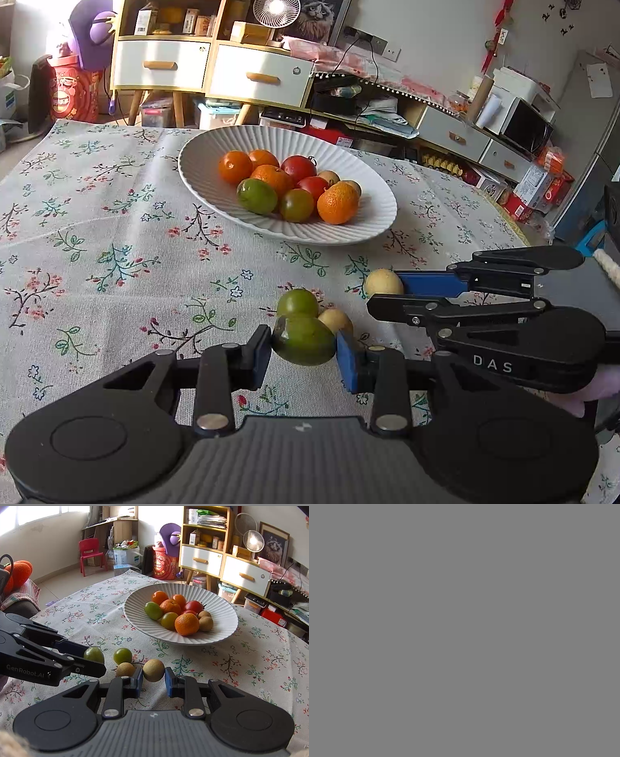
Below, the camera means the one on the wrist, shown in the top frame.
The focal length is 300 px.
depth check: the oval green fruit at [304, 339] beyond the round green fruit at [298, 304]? nope
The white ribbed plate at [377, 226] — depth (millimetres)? Seen from the camera, the white ribbed plate at [377, 226] lies at a depth of 253 mm.
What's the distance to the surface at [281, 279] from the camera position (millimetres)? In this image, the depth of the surface at [281, 279] is roughly 231 mm.
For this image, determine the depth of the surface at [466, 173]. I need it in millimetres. The surface at [466, 173] has a depth from the camera of 1548 mm.
